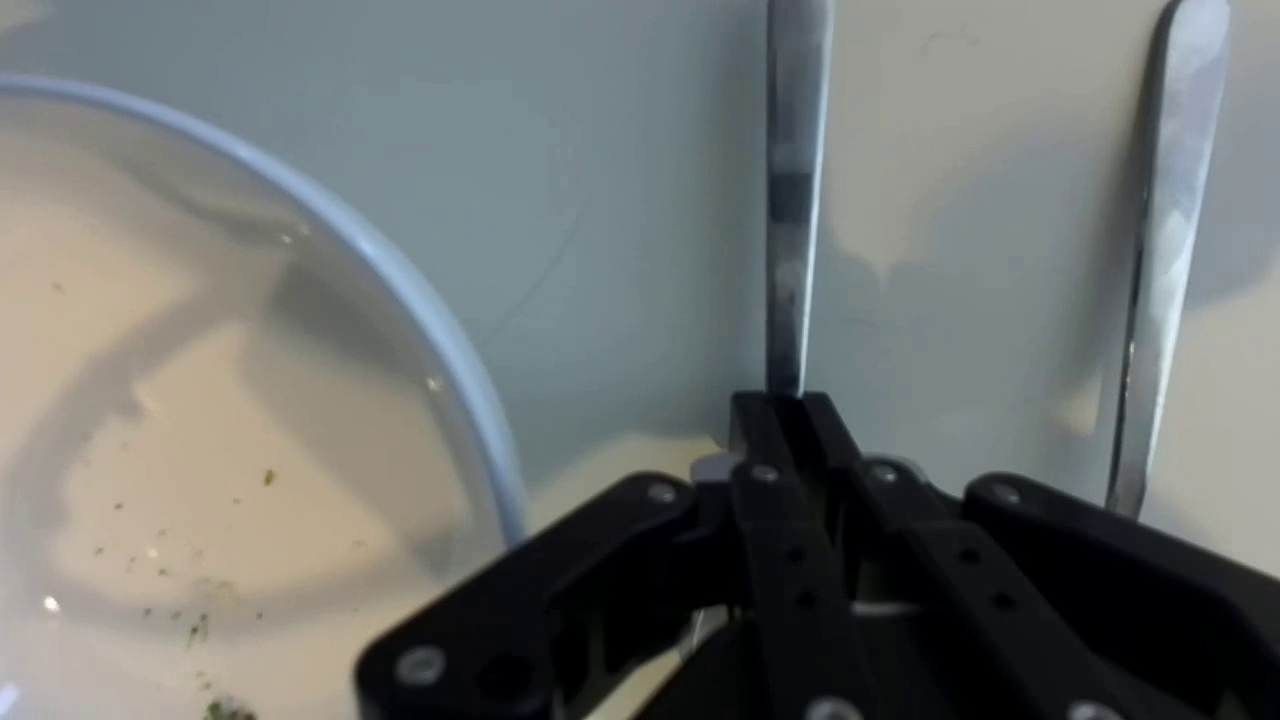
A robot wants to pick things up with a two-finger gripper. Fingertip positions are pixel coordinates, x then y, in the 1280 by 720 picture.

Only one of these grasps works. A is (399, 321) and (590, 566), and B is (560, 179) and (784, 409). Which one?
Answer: A

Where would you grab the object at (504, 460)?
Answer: [[411, 320], [593, 557]]

